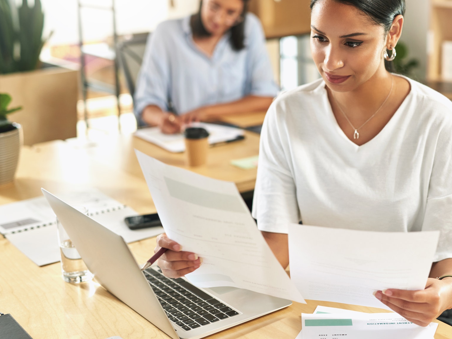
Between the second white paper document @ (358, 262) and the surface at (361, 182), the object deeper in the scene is the surface at (361, 182).
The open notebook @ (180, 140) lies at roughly 2.32 metres from the camera.
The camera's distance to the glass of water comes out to 1.54 metres.
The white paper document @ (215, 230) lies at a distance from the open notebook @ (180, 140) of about 1.00 metres.
